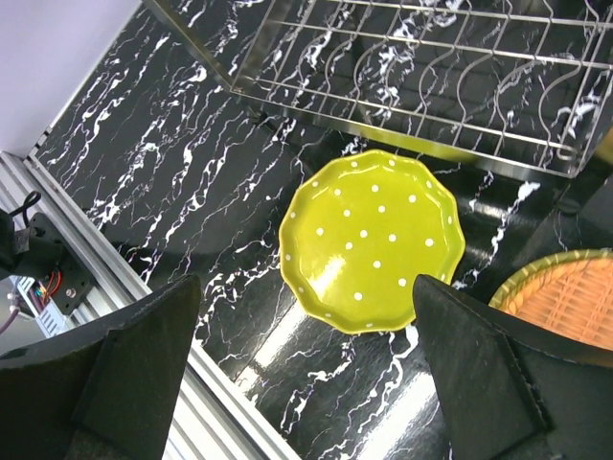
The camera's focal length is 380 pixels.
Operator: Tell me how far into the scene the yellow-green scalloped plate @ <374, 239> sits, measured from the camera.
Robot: It's about 0.403 meters away.
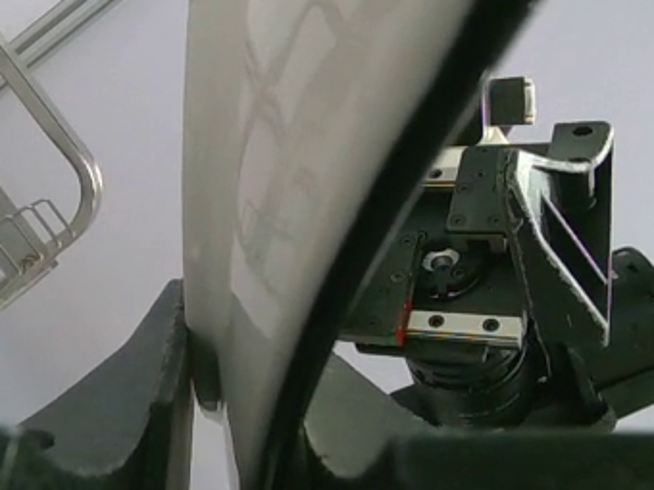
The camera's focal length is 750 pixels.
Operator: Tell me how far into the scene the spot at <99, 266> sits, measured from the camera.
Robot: It's about 0.808 meters away.
